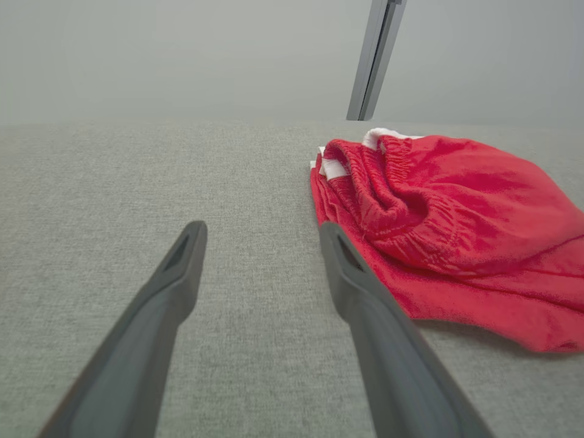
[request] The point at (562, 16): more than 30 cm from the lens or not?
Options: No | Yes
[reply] Yes
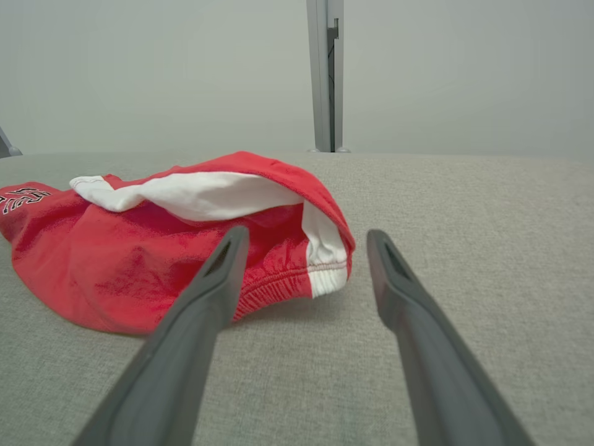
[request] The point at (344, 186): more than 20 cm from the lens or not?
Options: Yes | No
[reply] Yes
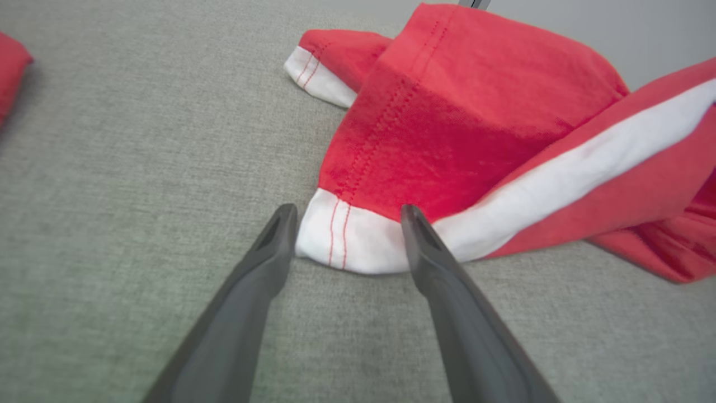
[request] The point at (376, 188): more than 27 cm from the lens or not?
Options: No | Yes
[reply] No
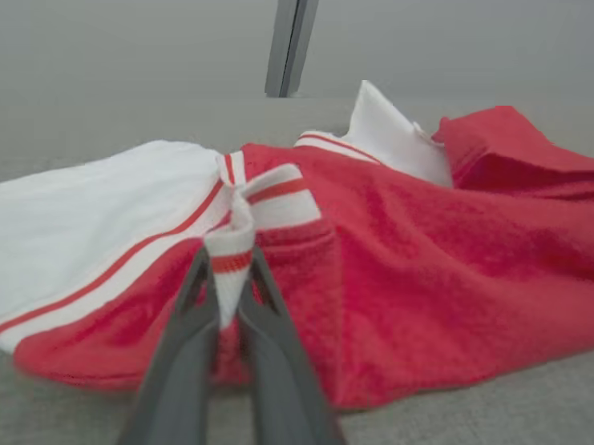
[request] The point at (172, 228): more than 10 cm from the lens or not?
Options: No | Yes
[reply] Yes
